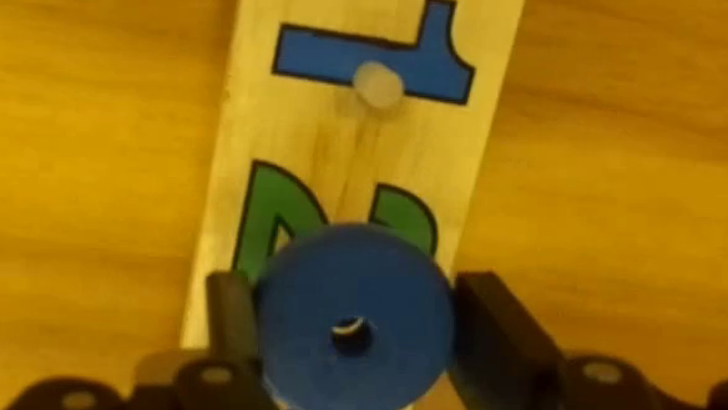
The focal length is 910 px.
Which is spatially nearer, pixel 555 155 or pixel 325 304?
pixel 325 304

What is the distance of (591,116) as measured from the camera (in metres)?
0.203

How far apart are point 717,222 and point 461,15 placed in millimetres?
75

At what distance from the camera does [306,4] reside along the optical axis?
18.2cm

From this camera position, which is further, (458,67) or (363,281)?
(458,67)

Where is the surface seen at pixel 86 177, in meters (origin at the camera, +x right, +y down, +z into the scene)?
(-0.058, -0.006, 0.186)

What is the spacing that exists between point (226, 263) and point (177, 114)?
34 mm

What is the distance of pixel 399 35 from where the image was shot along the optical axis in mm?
188

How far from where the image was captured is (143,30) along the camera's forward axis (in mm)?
179

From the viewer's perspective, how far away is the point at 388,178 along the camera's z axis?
197 mm

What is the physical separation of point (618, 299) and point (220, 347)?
113mm

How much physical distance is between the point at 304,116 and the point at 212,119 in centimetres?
1.9

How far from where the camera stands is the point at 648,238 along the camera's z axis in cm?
21.5

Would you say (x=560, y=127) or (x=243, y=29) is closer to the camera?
(x=243, y=29)

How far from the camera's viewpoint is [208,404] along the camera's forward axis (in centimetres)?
11.6

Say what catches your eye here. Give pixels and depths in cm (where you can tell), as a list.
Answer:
- green numeral (404, 216)
- pale round peg (379, 84): 19.0 cm

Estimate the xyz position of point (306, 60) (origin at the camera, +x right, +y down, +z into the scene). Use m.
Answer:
(-0.012, -0.029, 0.185)

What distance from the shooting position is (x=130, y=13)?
177 millimetres
